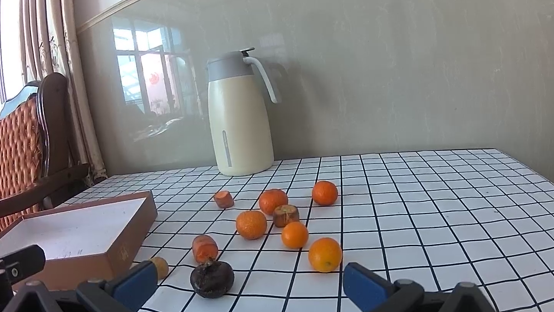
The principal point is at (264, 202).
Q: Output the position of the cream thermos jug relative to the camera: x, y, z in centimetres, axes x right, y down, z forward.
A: [-3.0, -17.5, 58.4]
